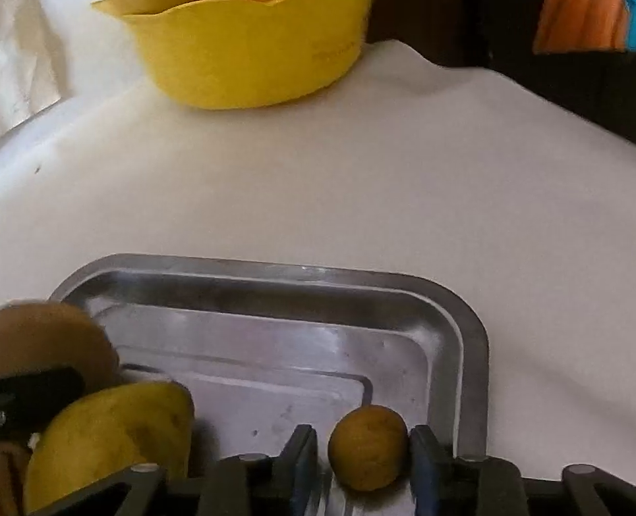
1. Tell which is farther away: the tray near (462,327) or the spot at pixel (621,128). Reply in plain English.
Of the tray near (462,327) and the spot at pixel (621,128), the more distant from the viewpoint is the spot at pixel (621,128).
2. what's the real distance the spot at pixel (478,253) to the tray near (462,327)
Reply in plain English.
As the crow flies, the spot at pixel (478,253) to the tray near (462,327) is 2.5 inches.
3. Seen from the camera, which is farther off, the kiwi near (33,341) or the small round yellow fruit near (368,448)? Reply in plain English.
In terms of distance to the camera, between the kiwi near (33,341) and the small round yellow fruit near (368,448) the larger belongs to the kiwi.
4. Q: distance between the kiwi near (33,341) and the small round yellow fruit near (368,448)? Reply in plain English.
The 3D distance between the kiwi near (33,341) and the small round yellow fruit near (368,448) comes to 4.9 inches.
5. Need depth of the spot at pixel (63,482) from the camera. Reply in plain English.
The spot at pixel (63,482) is at a depth of 4.5 inches.
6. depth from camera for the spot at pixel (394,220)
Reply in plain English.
Measured from the camera, the spot at pixel (394,220) is 10.0 inches away.
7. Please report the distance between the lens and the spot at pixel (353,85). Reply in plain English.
In camera coordinates, the spot at pixel (353,85) has a depth of 14.4 inches.
